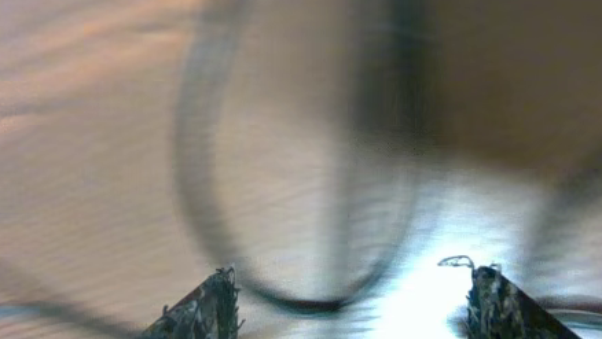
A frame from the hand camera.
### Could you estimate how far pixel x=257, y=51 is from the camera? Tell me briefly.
Looking through the camera, pixel x=257, y=51 is about 6.5 inches away.

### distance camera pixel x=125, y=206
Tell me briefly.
In this image, the depth of pixel x=125, y=206 is roughly 7.6 inches.

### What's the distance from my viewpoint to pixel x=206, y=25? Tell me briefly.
The z-distance from the camera to pixel x=206, y=25 is 6.8 inches.

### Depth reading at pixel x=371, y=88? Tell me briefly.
Seen from the camera, pixel x=371, y=88 lies at a depth of 6.0 inches.

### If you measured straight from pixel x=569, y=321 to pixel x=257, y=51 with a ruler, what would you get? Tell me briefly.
A straight line from pixel x=569, y=321 to pixel x=257, y=51 would be 5.6 inches long.

